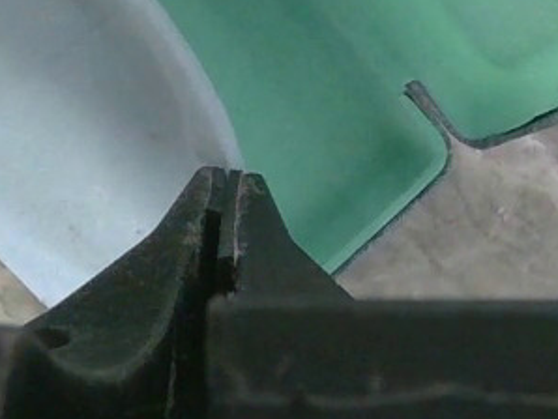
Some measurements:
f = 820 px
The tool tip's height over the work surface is 4.1 cm.
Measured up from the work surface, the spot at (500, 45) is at 3.6 cm.
